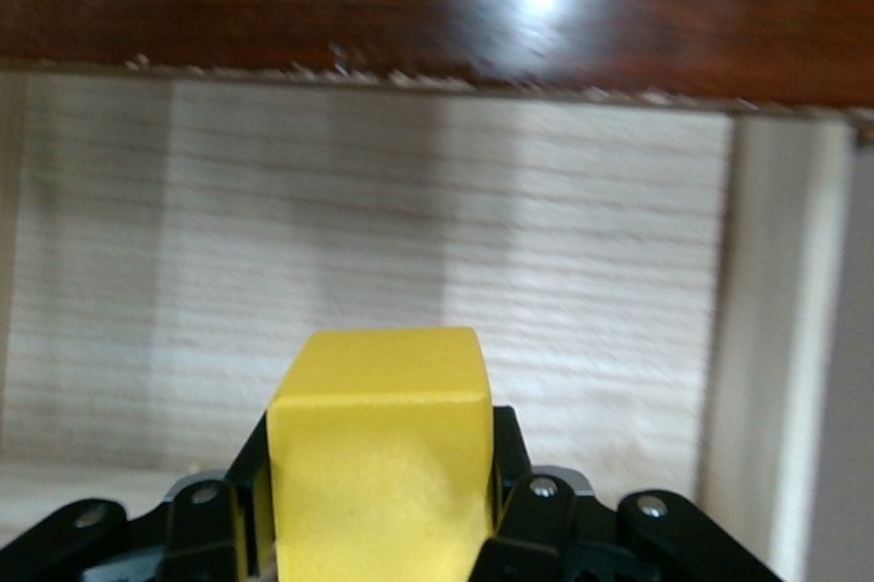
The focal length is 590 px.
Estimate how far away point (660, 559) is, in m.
0.094
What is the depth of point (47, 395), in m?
0.246
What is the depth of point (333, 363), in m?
0.144
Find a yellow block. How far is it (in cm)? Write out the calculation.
Position in the image: (379, 417)
Opposite edges: (271, 455), (491, 455)
Apparent size = 491 - 271 = 220 px
Physical size ~ 4.7 cm
Depth = focal length * physical size / apparent size = 590 * 4.7 / 220 = 12.6 cm
